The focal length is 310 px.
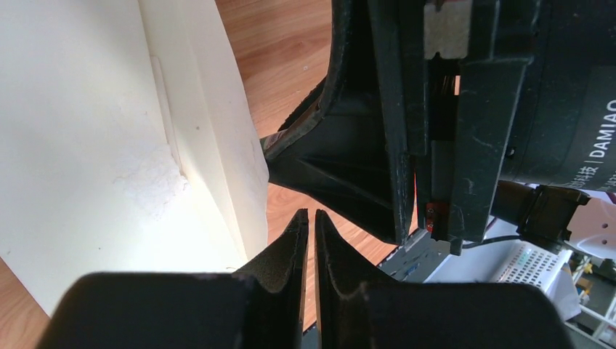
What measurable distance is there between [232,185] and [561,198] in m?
0.43

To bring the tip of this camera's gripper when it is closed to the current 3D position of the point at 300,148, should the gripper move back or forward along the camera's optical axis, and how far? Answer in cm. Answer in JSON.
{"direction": "back", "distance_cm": 2.2}

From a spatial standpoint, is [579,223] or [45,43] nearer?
[45,43]

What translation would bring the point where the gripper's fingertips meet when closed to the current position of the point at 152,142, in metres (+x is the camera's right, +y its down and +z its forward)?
(-0.084, -0.036, 0.017)

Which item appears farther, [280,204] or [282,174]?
[280,204]

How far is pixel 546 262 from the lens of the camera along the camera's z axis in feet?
2.40

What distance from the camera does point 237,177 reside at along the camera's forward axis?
205 mm

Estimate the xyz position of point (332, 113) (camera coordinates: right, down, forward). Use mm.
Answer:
(5, -19, 91)

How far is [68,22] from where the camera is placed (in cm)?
12.9

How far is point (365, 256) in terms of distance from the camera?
353 mm

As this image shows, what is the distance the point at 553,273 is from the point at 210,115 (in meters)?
0.84

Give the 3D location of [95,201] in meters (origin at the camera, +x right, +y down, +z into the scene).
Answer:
(-0.111, 0.012, 0.158)

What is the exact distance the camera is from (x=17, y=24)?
120 millimetres

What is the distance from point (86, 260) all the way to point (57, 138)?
0.07 meters

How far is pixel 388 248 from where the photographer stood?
1.248 ft

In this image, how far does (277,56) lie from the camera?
19.6 centimetres

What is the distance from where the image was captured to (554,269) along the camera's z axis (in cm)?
70.9

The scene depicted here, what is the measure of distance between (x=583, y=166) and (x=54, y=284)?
0.22 m

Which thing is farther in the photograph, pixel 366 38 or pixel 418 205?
pixel 418 205

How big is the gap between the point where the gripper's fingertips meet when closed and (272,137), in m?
0.04

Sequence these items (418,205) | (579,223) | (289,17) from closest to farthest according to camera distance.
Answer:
(418,205), (289,17), (579,223)

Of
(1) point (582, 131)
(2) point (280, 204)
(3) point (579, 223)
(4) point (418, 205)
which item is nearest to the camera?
(1) point (582, 131)

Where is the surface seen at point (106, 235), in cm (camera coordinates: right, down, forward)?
(-11.2, 3.1, 16.7)

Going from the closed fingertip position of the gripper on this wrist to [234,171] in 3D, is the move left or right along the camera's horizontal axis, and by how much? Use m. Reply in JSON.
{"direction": "left", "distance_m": 0.050}

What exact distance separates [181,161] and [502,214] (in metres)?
0.48

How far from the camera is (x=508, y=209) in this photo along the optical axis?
0.47 meters

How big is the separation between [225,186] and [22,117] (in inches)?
4.06
